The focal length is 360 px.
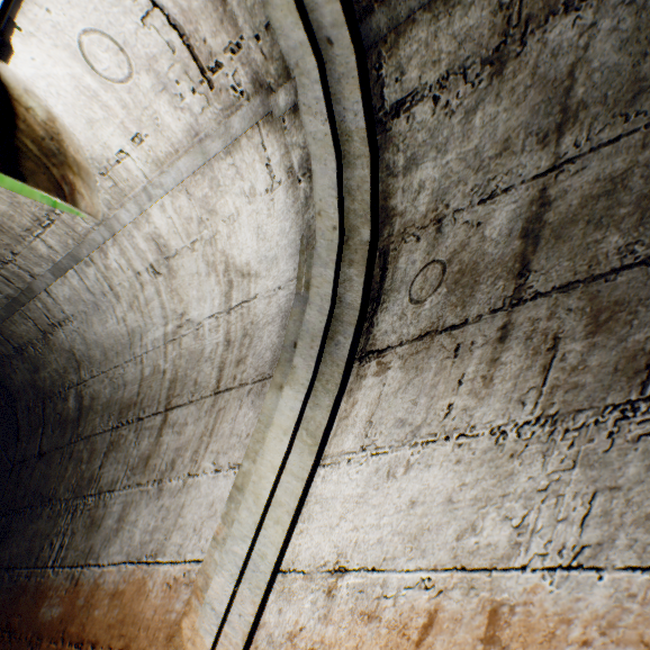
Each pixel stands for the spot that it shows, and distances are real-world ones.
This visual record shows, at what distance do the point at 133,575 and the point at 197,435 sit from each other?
59 cm

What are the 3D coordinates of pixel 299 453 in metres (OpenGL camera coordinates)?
(-0.07, -0.38, -1.09)

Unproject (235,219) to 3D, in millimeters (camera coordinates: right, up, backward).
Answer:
(-287, 343, -1175)

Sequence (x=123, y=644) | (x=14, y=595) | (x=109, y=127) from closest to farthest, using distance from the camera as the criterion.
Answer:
(x=109, y=127) < (x=123, y=644) < (x=14, y=595)

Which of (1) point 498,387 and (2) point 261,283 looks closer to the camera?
(1) point 498,387

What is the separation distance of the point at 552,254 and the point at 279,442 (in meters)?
0.89

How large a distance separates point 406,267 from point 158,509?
133cm

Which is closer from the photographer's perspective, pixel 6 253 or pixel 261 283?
pixel 261 283

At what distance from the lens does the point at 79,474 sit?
1840mm

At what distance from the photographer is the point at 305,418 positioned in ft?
3.60

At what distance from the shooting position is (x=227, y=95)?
93 cm

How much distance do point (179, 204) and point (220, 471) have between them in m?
0.93

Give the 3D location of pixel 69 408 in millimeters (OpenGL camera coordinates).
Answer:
(-1332, -436, -1946)

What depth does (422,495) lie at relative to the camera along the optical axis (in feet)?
2.94

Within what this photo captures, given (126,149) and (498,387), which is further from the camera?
(126,149)

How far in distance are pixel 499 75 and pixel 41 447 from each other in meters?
2.68

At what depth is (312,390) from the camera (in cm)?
110

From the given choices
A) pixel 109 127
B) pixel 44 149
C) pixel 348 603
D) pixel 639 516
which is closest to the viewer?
pixel 44 149

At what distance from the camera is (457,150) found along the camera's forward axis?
86 centimetres

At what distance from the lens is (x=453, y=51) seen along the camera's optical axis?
76cm

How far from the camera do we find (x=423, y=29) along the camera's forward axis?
75 centimetres

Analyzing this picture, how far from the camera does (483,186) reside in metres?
0.87

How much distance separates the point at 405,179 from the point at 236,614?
1.32 metres
